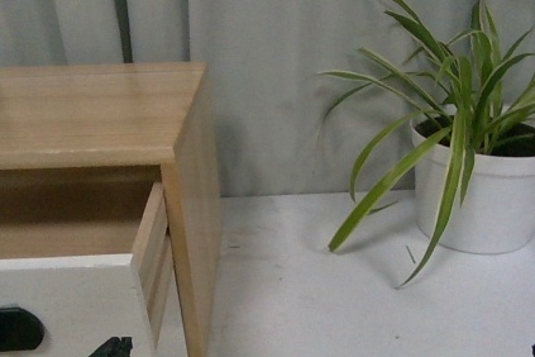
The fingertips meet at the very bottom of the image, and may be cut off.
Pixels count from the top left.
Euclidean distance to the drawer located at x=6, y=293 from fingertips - 0.207 metres
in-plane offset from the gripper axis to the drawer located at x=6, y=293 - left: 0.142 metres, down: 0.084 metres
